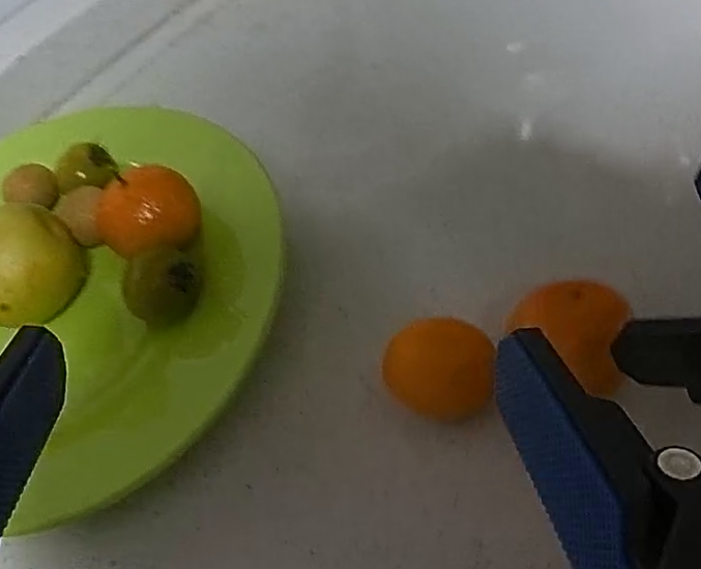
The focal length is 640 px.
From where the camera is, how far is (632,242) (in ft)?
0.769

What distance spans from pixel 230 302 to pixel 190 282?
0.64 inches

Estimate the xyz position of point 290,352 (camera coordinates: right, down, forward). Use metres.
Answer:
(-0.021, 0.025, 0.229)

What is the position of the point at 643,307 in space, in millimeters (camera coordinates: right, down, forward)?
(107, 12, 217)

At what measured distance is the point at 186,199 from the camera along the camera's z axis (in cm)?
24.4

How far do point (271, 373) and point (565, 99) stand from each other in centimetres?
19.1

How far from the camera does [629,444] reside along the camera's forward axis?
0.278ft

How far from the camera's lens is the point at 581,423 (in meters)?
0.090

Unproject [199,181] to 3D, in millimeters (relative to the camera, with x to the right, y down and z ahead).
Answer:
(-66, -44, 269)

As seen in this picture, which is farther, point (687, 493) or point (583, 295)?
point (583, 295)

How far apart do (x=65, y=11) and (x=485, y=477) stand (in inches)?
13.56

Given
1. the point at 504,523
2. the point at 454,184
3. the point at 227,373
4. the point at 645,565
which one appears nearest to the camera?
the point at 645,565

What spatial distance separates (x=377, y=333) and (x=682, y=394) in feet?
0.366

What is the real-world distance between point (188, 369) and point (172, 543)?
0.200 feet

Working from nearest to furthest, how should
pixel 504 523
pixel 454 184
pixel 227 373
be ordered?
pixel 504 523 < pixel 227 373 < pixel 454 184

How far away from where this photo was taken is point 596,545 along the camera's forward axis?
0.077 m

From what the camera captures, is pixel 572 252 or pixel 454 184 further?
pixel 454 184

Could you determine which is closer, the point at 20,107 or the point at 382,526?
the point at 382,526

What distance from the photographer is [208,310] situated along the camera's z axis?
230 millimetres

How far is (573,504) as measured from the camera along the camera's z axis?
0.283ft

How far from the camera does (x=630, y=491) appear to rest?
0.076 m

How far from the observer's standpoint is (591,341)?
0.178 metres

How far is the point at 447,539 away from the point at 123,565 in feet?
0.334
